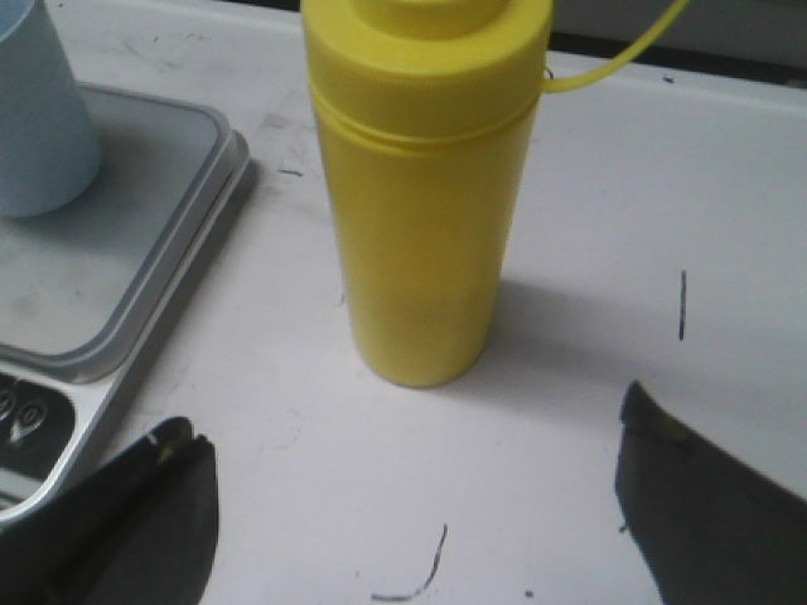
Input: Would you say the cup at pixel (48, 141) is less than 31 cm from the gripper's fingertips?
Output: yes
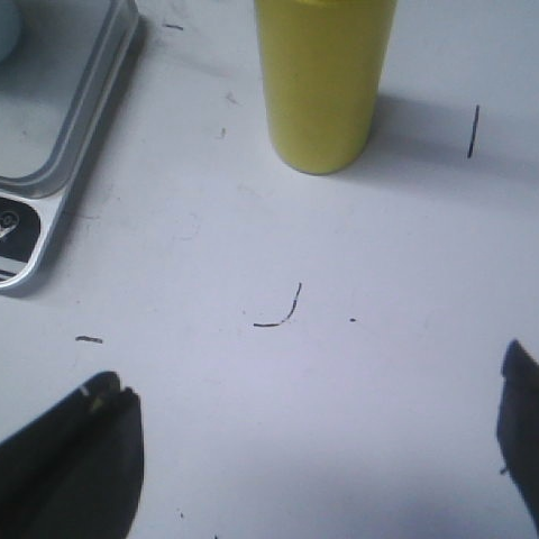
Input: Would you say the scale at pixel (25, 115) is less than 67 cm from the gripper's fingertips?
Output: yes
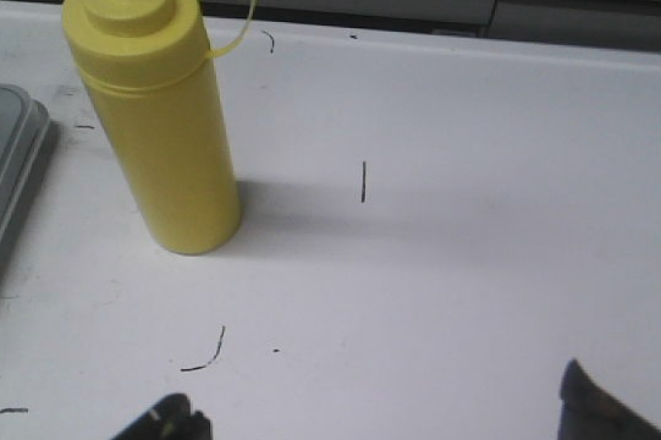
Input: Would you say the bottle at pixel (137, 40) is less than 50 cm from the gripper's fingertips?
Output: yes
